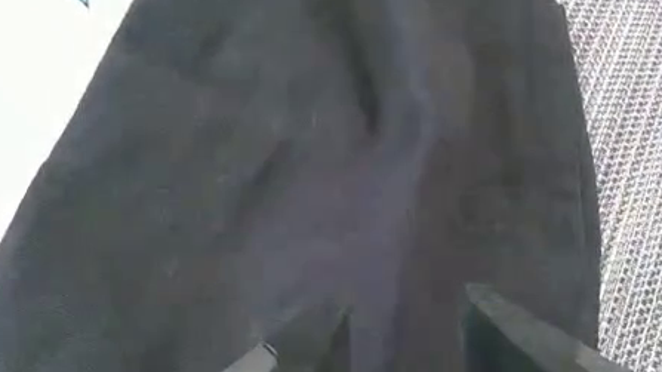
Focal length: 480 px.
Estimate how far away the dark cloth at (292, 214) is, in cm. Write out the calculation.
Actual size: about 22.6 cm
Opposite edges: (15, 214), (596, 214)
Size in pixels = 596 - 15 = 581 px
Distance from the camera = focal length * actual size / size in pixels = 480 * 22.6 / 581 = 18.7 cm
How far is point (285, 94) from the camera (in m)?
0.178
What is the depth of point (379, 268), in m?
0.171
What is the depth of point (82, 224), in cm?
14.4
